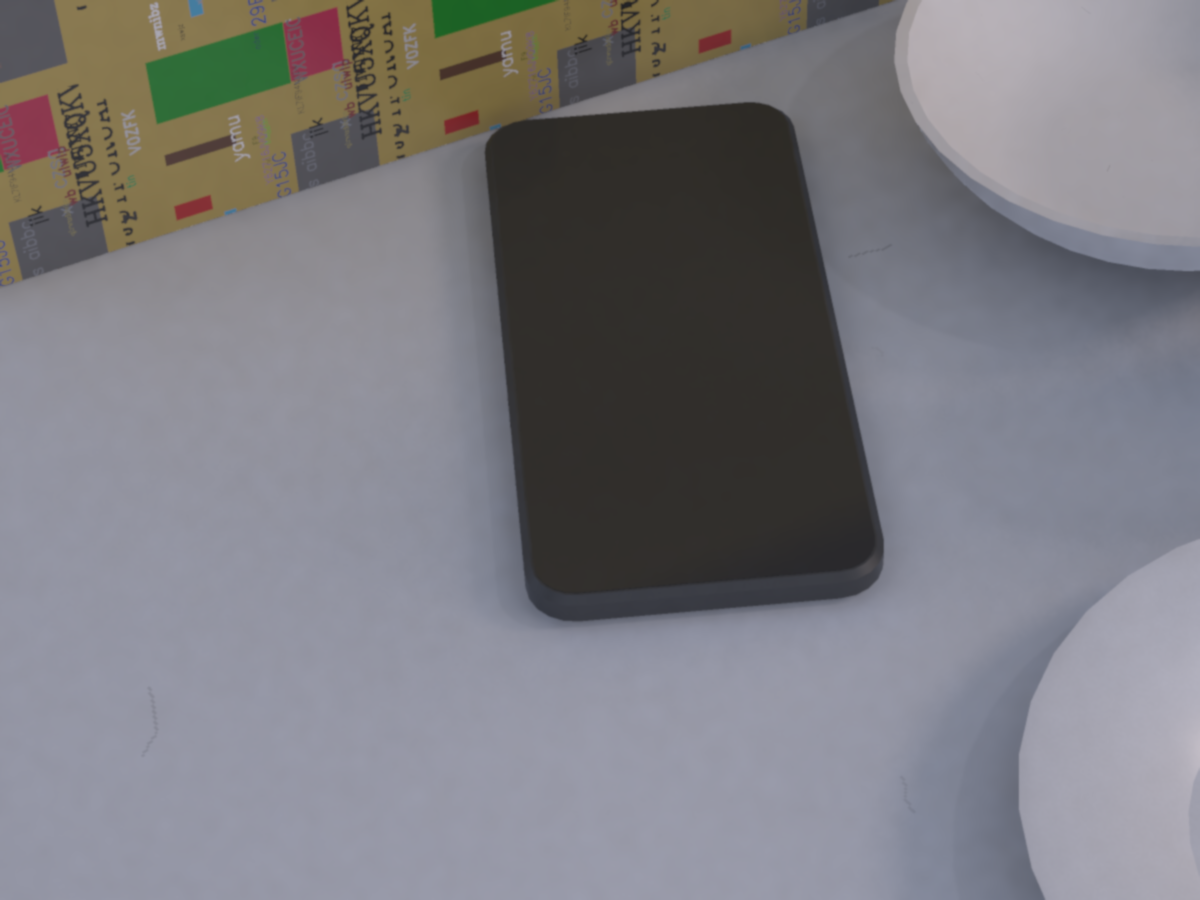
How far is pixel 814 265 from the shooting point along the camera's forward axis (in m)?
0.620

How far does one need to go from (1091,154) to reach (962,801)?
0.627 ft

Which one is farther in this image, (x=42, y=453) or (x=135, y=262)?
(x=135, y=262)

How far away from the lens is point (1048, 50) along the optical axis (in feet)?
2.199

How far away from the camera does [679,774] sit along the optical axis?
53.3cm

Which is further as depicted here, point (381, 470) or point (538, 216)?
point (538, 216)

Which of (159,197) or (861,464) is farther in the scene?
(159,197)

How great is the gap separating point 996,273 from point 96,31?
0.210 metres

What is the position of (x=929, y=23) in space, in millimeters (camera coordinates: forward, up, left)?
(649, 101, -78)

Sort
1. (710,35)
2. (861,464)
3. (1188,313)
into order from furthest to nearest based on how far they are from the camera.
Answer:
(710,35) → (1188,313) → (861,464)

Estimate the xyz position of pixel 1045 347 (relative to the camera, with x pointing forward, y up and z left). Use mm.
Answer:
(611, 23, -100)

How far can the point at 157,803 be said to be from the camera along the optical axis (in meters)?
0.531

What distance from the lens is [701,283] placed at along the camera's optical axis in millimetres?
617

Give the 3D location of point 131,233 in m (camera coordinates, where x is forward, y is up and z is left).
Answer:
(0.640, 0.051, 0.110)

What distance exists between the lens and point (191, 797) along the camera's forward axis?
532mm

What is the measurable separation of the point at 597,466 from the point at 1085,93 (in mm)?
173

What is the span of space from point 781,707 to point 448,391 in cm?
11.4

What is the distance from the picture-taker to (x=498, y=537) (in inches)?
22.70

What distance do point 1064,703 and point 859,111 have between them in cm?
19.8

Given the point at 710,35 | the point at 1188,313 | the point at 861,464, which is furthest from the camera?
the point at 710,35

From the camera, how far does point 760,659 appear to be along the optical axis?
1.810 feet

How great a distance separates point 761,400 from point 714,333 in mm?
23

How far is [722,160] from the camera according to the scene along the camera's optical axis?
25.42 inches
